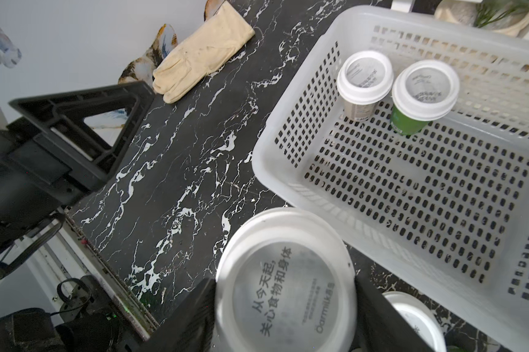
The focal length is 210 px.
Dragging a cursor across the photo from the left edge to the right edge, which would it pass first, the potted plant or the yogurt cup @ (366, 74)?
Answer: The yogurt cup.
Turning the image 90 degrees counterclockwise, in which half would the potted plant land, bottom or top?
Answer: Top.
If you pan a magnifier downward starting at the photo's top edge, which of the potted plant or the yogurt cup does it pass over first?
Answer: The potted plant.
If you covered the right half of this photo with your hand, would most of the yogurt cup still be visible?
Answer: No.
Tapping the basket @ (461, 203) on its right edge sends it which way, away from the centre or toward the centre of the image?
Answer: Toward the centre.
